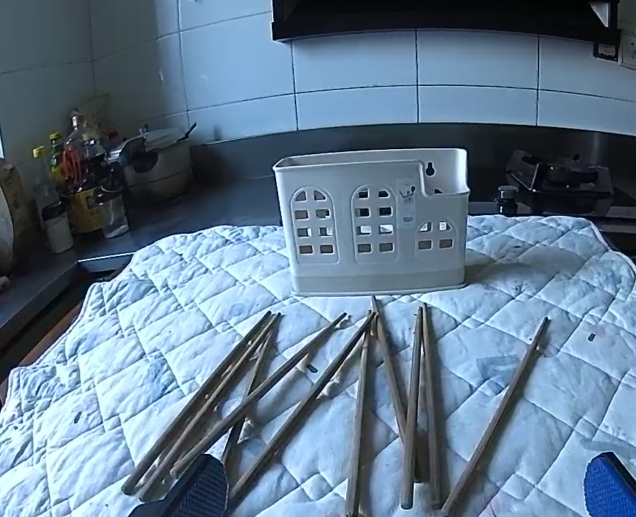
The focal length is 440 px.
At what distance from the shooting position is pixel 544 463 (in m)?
0.23

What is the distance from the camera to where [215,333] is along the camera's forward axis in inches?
17.22

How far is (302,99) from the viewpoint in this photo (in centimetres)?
117.5

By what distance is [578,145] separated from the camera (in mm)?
1049

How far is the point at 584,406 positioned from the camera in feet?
0.88

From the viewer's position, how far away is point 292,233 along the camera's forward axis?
465 mm

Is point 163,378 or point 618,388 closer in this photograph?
point 618,388

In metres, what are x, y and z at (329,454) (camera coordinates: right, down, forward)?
(0.005, 0.127, 0.269)

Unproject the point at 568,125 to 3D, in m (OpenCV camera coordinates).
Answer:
(0.674, -0.404, 1.057)

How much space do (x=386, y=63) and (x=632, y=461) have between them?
3.624 ft

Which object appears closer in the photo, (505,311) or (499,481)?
(499,481)

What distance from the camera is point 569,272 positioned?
46.5 cm

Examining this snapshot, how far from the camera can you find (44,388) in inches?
15.12

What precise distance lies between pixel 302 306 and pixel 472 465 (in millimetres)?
263

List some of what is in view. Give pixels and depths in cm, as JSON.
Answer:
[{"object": "holder", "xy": [371, 223], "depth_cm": 44.0}, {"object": "stove", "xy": [560, 182], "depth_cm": 84.6}]

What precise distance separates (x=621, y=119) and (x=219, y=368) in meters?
1.25

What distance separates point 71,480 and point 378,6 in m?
1.12

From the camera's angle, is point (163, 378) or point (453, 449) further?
point (163, 378)
